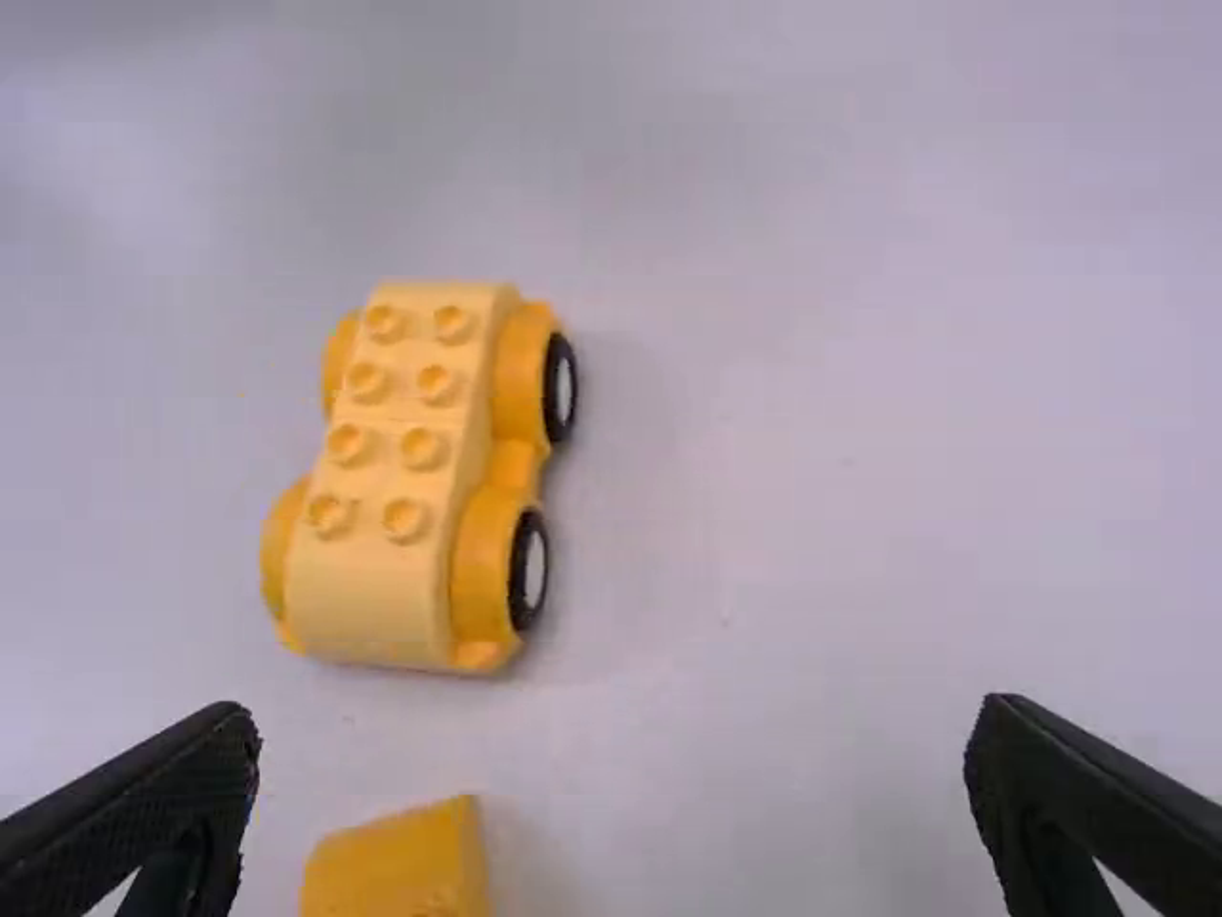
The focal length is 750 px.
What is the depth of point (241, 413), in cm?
21.8
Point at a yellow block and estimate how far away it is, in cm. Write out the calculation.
Position in the image: (413, 864)
Endpoints: (312, 856), (484, 856)
Span in pixels = 484 - 312 = 172 px
Real span ≈ 3.4 cm
Depth = focal length × real span / span in pixels = 750 × 3.4 / 172 = 14.8 cm
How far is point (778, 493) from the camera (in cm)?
18.9
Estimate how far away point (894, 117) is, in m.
0.241
